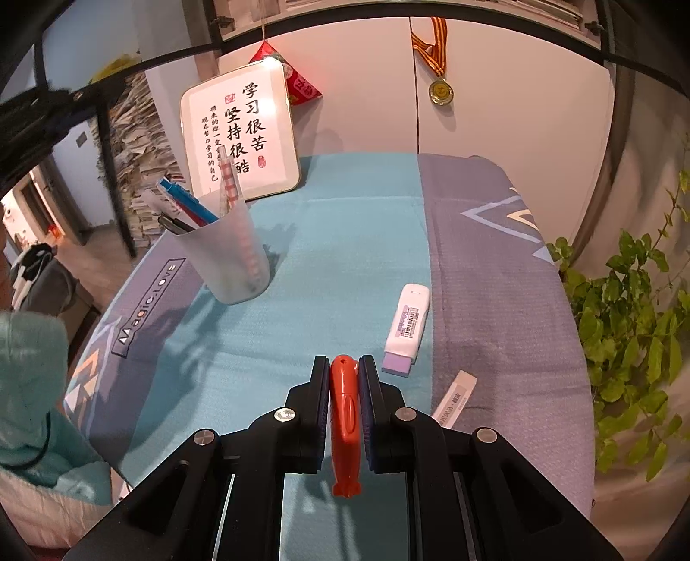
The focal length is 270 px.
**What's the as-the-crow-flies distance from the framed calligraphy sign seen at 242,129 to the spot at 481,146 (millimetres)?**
545

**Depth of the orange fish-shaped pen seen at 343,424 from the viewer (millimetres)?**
98

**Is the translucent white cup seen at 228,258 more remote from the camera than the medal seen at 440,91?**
no

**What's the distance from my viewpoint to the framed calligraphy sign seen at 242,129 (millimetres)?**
343

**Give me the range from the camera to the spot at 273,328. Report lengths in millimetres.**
231

